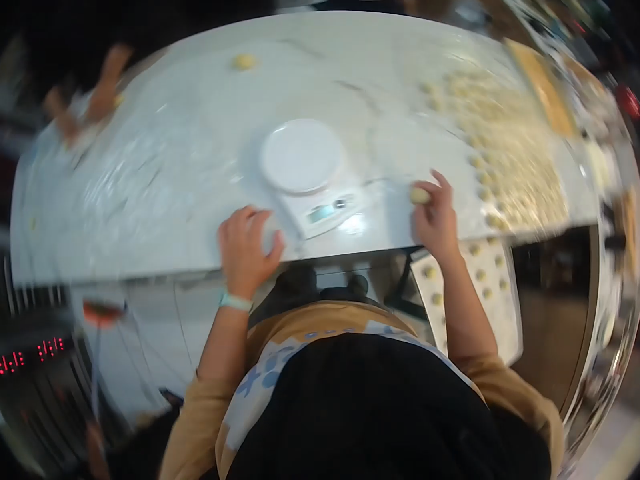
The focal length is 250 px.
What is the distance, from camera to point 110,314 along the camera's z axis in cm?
110.9

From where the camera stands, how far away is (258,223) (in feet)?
1.26

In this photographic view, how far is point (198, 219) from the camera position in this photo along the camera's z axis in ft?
1.33

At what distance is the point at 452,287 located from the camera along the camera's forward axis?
34.9 centimetres

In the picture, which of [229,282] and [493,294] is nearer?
[229,282]

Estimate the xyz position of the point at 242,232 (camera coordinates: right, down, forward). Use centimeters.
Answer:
(-12.1, -1.3, 37.1)

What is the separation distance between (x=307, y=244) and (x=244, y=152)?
19.7cm

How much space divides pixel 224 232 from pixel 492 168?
52.1 centimetres

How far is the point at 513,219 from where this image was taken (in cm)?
39.1

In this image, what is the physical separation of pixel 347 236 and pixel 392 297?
0.89m

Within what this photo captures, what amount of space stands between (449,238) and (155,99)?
65.4cm

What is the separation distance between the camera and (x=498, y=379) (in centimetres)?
19.8

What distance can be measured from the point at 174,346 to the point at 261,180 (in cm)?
128.2

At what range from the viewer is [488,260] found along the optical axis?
696 millimetres

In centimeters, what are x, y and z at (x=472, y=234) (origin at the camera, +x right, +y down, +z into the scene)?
(29.9, -1.2, 41.9)

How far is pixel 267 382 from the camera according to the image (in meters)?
0.20

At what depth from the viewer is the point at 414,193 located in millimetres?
397

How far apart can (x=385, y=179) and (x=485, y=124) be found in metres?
0.28

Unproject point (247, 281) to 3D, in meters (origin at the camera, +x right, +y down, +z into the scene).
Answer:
(-0.114, 0.066, 0.375)

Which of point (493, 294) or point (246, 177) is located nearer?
point (246, 177)
